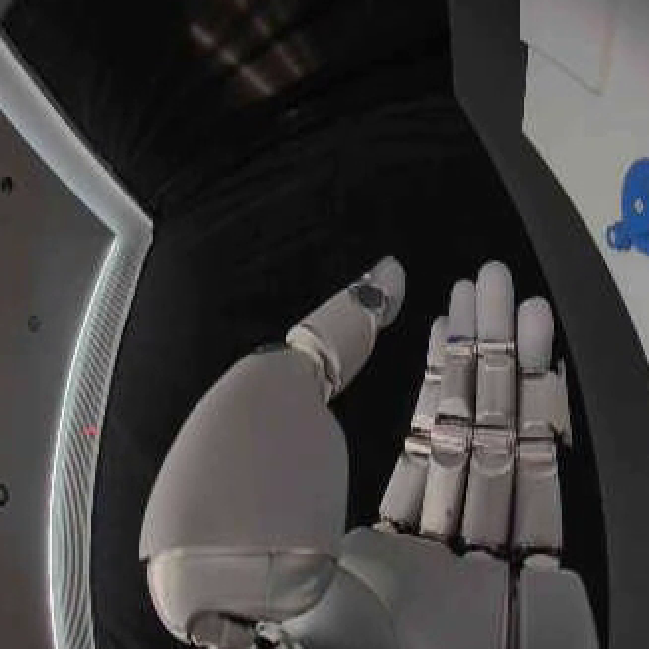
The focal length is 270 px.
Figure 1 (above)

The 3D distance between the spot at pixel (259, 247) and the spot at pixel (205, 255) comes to 32.5 centimeters.
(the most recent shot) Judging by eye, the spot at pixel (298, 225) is 97.4 centimeters from the camera.
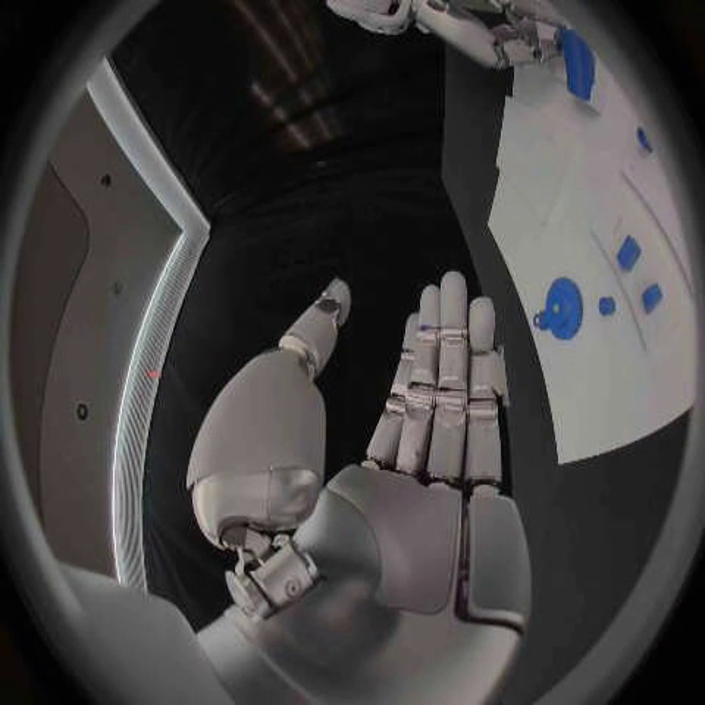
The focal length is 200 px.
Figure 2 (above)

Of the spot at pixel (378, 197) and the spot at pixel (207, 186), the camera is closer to the spot at pixel (378, 197).
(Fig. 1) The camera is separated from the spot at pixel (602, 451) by 20.1 centimeters.
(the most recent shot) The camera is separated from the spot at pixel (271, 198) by 124.4 centimeters.
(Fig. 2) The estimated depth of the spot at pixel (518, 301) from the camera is 28.1 centimeters.
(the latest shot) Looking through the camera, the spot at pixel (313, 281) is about 87.6 centimeters away.
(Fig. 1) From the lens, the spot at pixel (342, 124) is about 116.2 centimeters away.
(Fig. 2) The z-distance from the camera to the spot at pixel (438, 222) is 84.0 centimeters.
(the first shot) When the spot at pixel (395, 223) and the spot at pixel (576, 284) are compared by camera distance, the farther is the spot at pixel (395, 223).
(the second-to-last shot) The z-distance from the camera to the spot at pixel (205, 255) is 117.2 centimeters.
